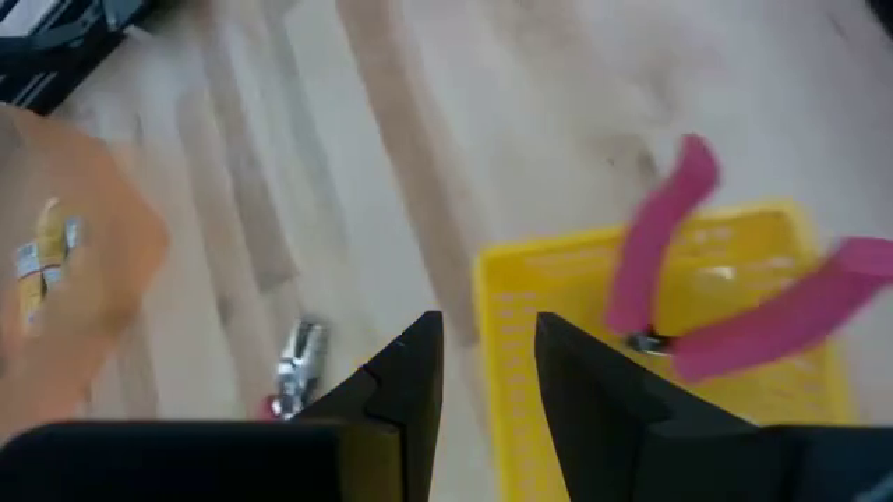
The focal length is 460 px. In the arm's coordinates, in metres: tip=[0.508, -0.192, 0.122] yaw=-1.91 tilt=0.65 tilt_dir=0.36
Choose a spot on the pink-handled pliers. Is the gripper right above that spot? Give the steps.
Pink-handled pliers: at (779, 328)
Where the gripper would land: (582, 319)
Offset right in the image ~ 0.069 m
Offset up in the image ~ 0.000 m
Image right, in the arm's axes = (cos(yaw), sin(yaw)) = (cos(-1.91), sin(-1.91)) = (-0.333, -0.943)
Image up, in the arm's axes = (-sin(yaw), cos(yaw)) = (0.943, -0.333)
Move = offset right * image right + offset up * image up = 0.069 * (-0.333, -0.943) + 0.000 * (0.943, -0.333) = (-0.023, -0.065) m
New position = tip + move = (0.508, -0.192) + (-0.023, -0.065) = (0.485, -0.257) m
Length of the move = sqrt((-0.023)**2 + (-0.065)**2) = 0.069 m
Lined up (within 0.02 m)? 0.069 >= 0.02, so no
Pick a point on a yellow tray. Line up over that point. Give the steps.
Yellow tray: at (743, 250)
Where the gripper would land: (582, 319)
Offset right in the image ~ 0.067 m
Offset up in the image ~ 0.029 m
Image right, in the arm's axes = (cos(yaw), sin(yaw)) = (cos(-1.91), sin(-1.91)) = (-0.333, -0.943)
Image up, in the arm's axes = (-sin(yaw), cos(yaw)) = (0.943, -0.333)
Move = offset right * image right + offset up * image up = 0.067 * (-0.333, -0.943) + 0.029 * (0.943, -0.333) = (0.005, -0.073) m
New position = tip + move = (0.508, -0.192) + (0.005, -0.073) = (0.513, -0.265) m
Length of the move = sqrt(0.005**2 + (-0.073)**2) = 0.073 m
Lined up before moving (within 0.02 m)? 0.073 >= 0.02, so no
